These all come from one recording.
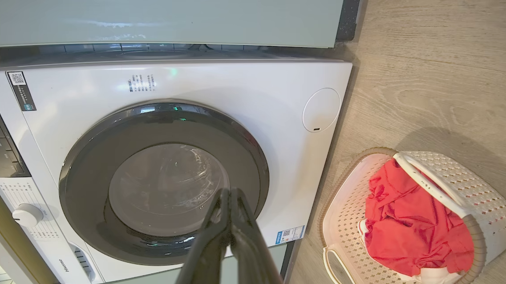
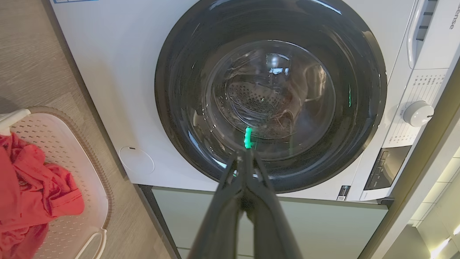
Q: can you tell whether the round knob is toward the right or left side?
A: right
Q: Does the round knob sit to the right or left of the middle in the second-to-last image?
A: left
